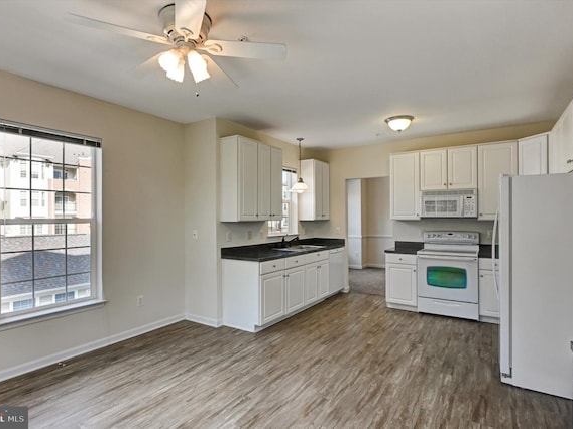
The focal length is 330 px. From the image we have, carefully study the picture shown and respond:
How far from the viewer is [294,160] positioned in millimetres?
5780

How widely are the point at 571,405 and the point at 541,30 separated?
2.69 m

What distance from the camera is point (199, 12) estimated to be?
5.56 ft

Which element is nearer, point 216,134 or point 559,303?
point 559,303

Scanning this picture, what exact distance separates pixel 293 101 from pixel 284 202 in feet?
7.98

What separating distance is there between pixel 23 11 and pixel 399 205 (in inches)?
191

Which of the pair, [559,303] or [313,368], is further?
[313,368]

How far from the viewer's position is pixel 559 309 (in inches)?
99.6

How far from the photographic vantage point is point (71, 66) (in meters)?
2.74

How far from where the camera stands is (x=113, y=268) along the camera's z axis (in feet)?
11.9

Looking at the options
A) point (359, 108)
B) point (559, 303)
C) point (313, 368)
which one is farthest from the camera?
point (359, 108)

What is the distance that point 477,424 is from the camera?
7.38 feet

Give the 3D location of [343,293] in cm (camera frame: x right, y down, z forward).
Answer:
(103, 143, 598)

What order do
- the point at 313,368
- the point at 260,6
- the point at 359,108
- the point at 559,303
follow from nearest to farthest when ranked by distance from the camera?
the point at 260,6 → the point at 559,303 → the point at 313,368 → the point at 359,108

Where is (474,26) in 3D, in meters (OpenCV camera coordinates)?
(1.25, -1.25, 2.22)

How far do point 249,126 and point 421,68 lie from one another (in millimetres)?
2445

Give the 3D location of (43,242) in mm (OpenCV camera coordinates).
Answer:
(-2325, 266, 3130)

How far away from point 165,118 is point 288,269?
2.53 metres

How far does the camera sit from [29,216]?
302 cm

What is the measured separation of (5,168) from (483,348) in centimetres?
495

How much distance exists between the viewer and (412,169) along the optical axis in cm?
516

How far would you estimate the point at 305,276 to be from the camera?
479cm

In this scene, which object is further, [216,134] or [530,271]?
[216,134]
